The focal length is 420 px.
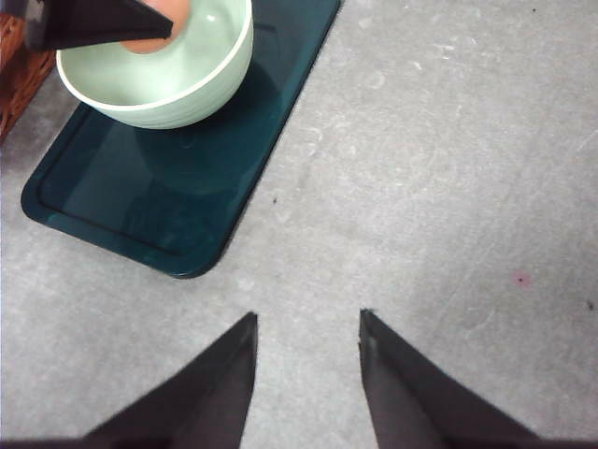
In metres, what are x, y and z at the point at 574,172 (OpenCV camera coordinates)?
(0.166, -0.032, 0.264)

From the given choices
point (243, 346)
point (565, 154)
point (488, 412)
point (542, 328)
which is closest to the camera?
point (488, 412)

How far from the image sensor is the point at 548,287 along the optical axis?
0.792 feet

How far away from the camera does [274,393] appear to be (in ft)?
0.792

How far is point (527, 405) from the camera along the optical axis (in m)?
0.221

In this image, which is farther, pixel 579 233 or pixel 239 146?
pixel 239 146

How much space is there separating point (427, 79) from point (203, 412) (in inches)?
11.29

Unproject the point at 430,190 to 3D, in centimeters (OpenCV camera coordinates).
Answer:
(8.0, -2.1, 27.3)

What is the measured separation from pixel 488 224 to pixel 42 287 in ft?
0.966

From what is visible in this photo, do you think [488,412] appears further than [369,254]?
No

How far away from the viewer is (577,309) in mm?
235

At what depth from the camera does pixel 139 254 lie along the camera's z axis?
0.277 metres

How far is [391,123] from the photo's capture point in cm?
29.5

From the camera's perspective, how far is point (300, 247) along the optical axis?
10.69 inches

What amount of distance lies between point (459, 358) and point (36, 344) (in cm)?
26.1

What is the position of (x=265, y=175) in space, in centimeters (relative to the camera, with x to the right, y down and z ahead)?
(-2.9, -3.3, 29.5)

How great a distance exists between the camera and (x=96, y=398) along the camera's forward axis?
0.255 meters

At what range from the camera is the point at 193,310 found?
266 mm

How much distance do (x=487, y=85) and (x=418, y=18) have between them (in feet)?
0.261

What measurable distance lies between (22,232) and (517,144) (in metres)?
0.348

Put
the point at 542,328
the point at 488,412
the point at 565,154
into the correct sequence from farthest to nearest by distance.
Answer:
the point at 565,154 → the point at 542,328 → the point at 488,412

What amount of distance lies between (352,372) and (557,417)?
4.18 inches

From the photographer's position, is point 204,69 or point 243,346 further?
point 204,69
